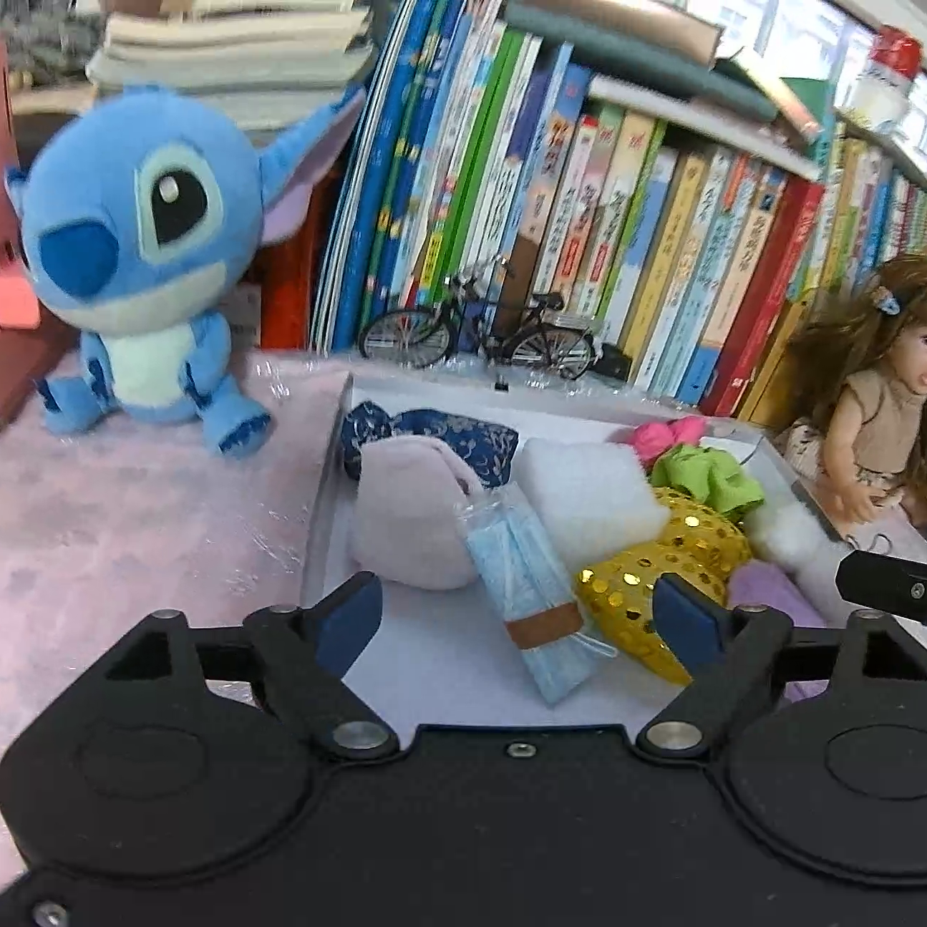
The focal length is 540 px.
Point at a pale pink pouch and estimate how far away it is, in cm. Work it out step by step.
Location: (414, 482)
Edge pixels: (411, 585), (421, 436)
Apparent span = √((421 - 411)² + (585 - 436)²) = 149 px
Actual span ≈ 6.5 cm
Distance = focal length · actual span / apparent span = 540 · 6.5 / 149 = 23.6 cm
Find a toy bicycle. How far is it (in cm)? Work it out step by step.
Location: (553, 341)
Edge pixels: (380, 315), (593, 331)
Apparent span = √((593 - 380)² + (331 - 315)²) = 214 px
Actual span ≈ 15.2 cm
Distance = focal length · actual span / apparent span = 540 · 15.2 / 214 = 38.4 cm
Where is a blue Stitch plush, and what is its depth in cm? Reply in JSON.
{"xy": [152, 202], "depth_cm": 16.8}
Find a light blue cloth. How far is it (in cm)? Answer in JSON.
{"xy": [506, 537], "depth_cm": 20.8}
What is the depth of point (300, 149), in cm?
22.7
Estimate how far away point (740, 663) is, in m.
0.07
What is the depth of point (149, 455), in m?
0.24
